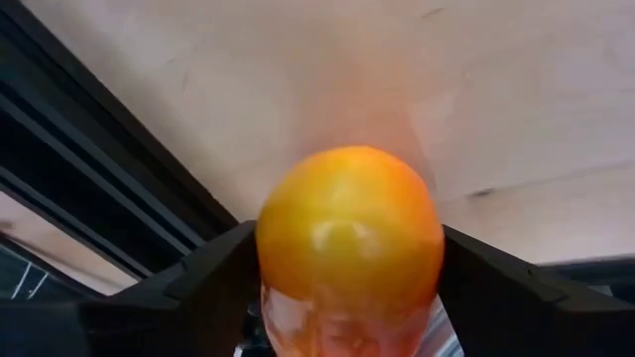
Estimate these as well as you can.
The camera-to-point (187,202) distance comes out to 15cm.
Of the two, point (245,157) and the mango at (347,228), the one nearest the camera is the mango at (347,228).
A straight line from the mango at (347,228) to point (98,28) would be 10cm long.
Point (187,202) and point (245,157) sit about 4cm from each other.
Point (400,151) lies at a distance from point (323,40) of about 5cm.
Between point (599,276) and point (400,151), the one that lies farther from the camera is point (599,276).
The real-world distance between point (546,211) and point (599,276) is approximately 5cm.
